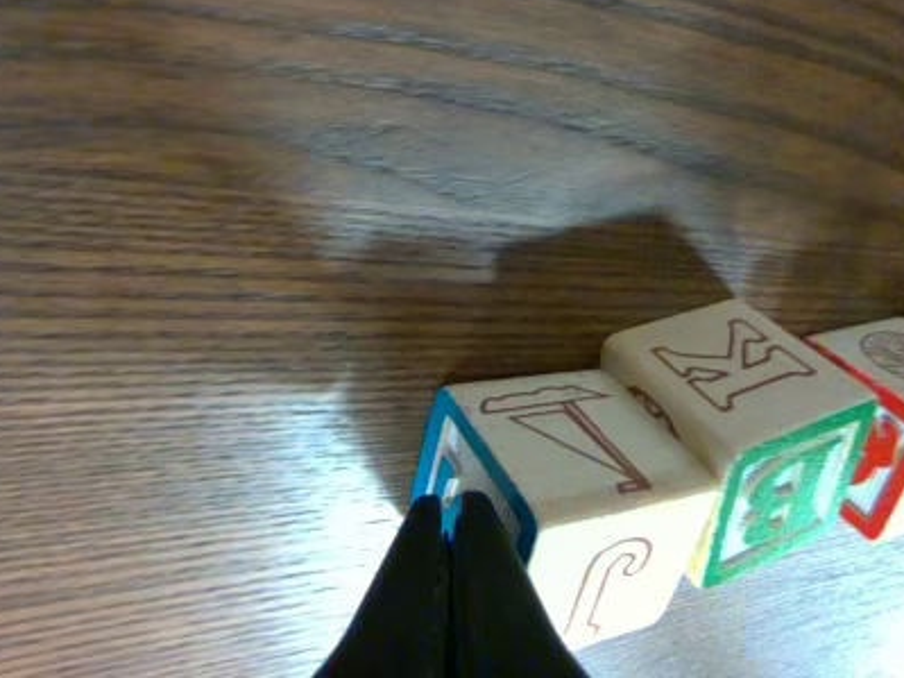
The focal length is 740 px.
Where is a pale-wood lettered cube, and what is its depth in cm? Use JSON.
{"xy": [542, 441], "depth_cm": 10.1}
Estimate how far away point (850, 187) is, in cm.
13.3
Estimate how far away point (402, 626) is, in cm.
6.3
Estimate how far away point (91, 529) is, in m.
0.097
